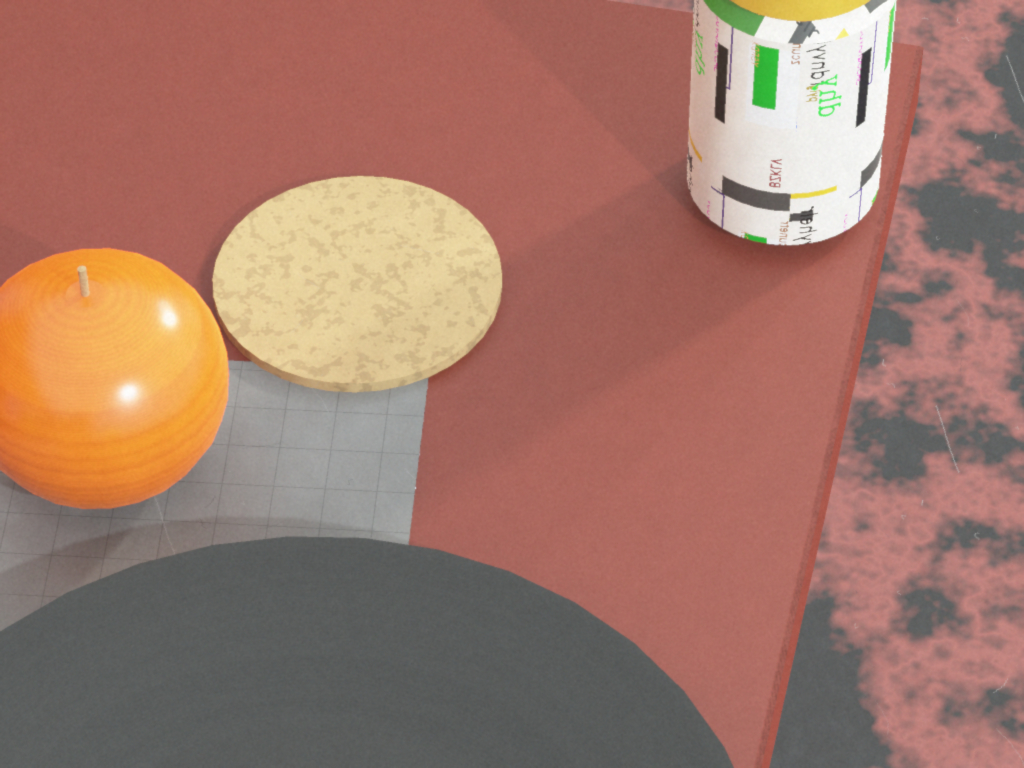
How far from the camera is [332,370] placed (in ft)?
3.60

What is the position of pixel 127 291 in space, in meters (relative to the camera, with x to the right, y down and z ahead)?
(-0.110, -0.026, 1.029)

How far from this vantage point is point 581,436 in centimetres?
108.4

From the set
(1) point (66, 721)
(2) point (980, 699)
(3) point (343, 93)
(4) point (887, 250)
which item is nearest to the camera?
(1) point (66, 721)

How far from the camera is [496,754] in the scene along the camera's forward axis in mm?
995

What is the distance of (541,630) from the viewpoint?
1008 mm

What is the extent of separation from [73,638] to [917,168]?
1.20 meters

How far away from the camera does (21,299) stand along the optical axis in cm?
103.0

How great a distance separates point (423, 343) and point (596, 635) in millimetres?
140

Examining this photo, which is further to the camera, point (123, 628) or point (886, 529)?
point (886, 529)

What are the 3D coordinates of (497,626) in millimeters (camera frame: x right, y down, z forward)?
(-4, 68, 1011)

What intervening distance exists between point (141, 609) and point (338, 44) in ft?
0.87

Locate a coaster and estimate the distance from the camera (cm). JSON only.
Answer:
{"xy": [357, 284], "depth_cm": 112.2}

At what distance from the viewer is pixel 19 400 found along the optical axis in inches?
40.12

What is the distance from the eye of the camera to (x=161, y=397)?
3.352 ft

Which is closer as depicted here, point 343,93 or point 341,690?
point 341,690

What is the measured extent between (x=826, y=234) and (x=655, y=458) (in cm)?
10.3

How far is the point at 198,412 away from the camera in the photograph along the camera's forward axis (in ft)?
3.39
